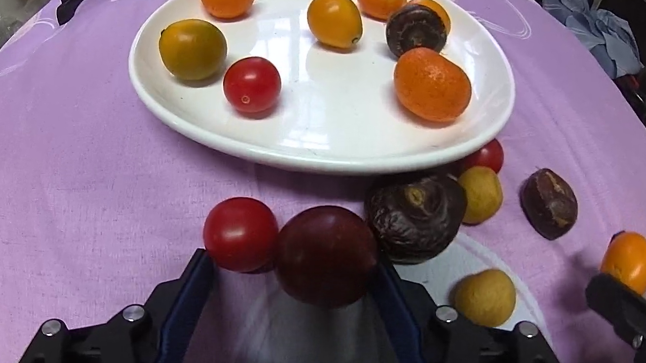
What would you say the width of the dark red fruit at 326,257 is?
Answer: approximately 3.4 centimetres
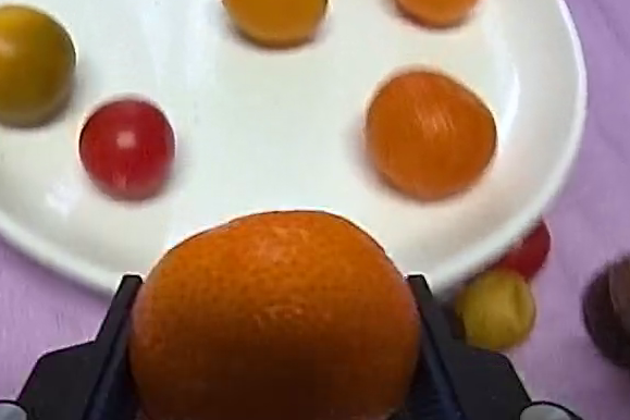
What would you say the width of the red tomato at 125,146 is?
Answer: approximately 2.9 centimetres
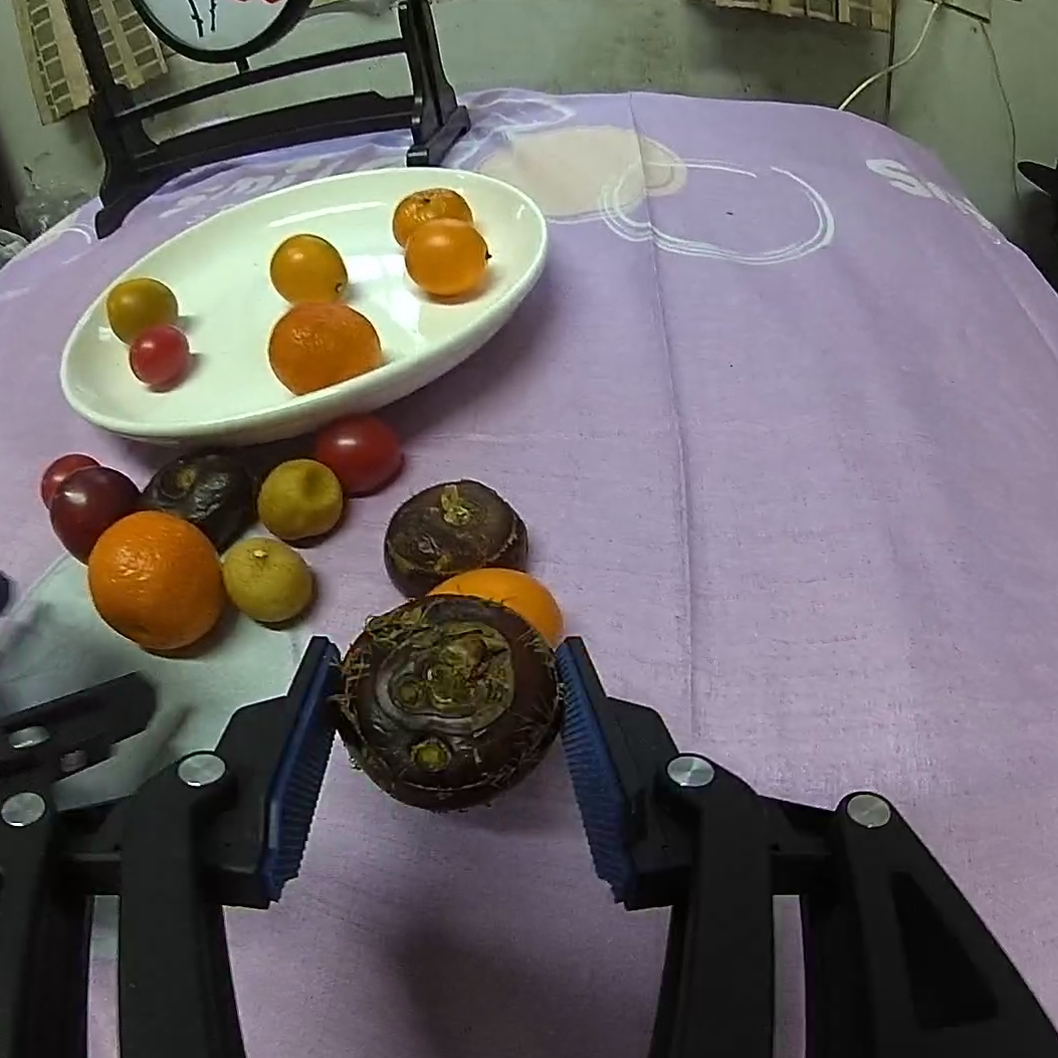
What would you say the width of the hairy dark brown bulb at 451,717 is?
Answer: approximately 4.1 centimetres
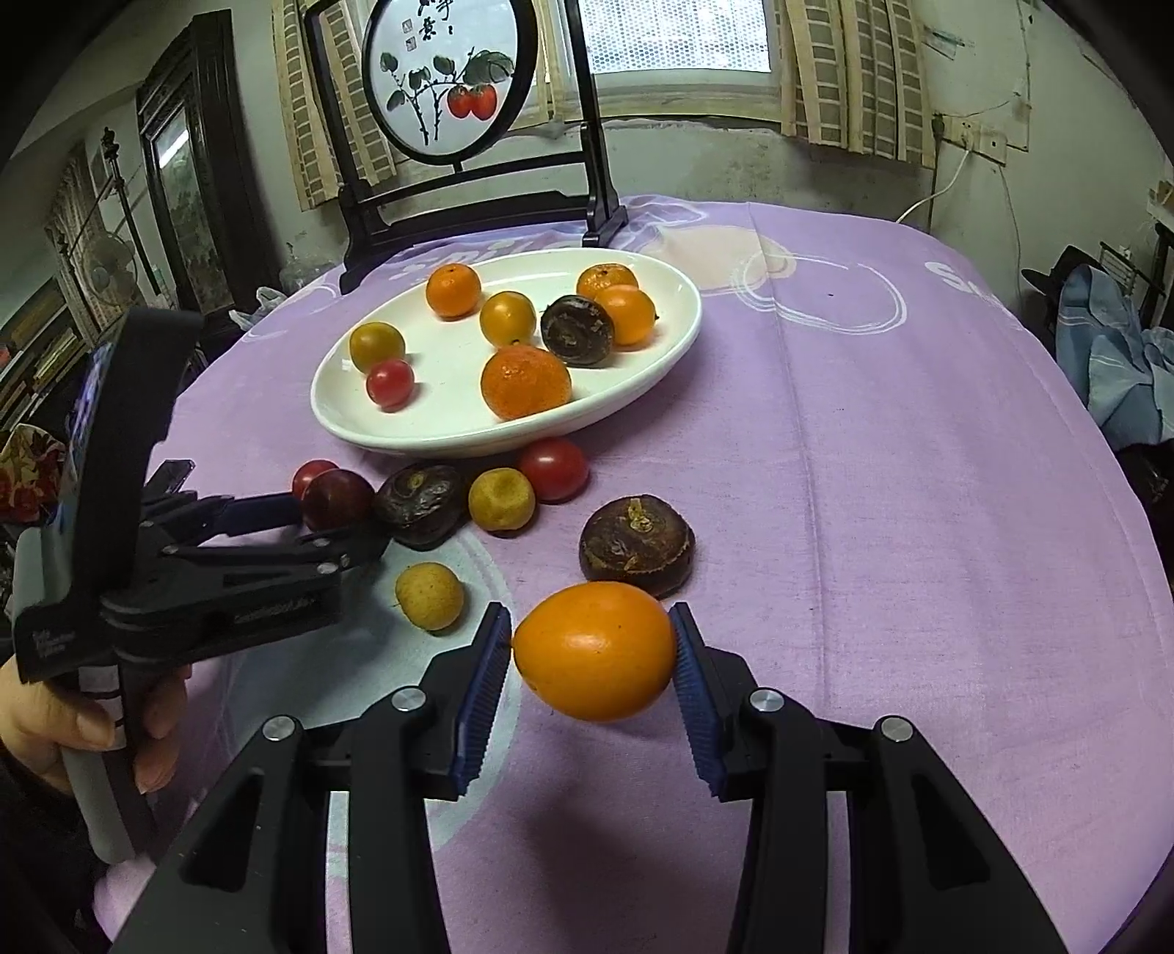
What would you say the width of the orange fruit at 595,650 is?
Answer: approximately 3.7 centimetres
